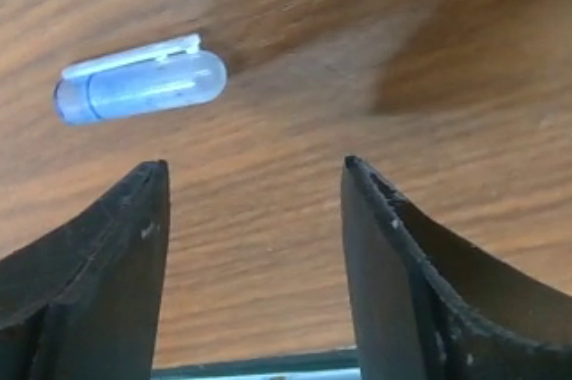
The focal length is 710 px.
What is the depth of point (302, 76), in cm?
15.9
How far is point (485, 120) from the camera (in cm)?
15.4
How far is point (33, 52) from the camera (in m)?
0.175
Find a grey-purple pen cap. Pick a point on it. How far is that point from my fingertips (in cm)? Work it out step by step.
Where the fingertips would meet: pixel (253, 178), depth ≈ 14.9 cm
Grey-purple pen cap: pixel (142, 86), depth ≈ 16.2 cm
Forward = object depth - fingertip depth = 16.2 - 14.9 = 1.3 cm
Right of the fingertips ≈ -2.5 cm
Down from the fingertips ≈ -1.9 cm
Total distance = sqrt(forward^2 + right^2 + down^2) = sqrt(1.3^2 + (-2.5)^2 + (-1.9)^2) = 3.4 cm
